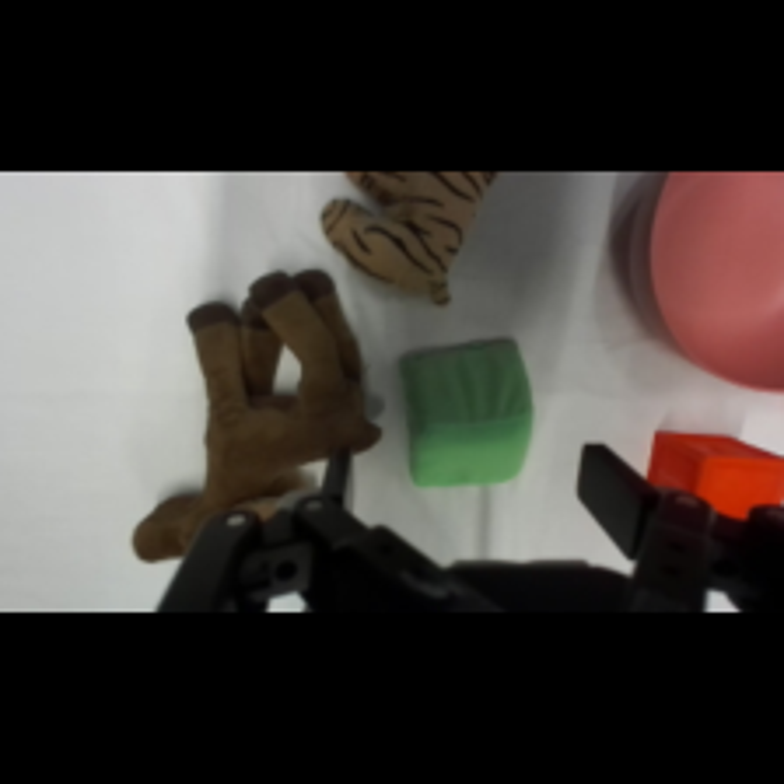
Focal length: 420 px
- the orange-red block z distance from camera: 0.272 m.
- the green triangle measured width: 0.082 m.
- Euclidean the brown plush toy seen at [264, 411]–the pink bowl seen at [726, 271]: 0.321 m.
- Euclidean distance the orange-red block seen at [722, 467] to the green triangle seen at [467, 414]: 0.166 m.
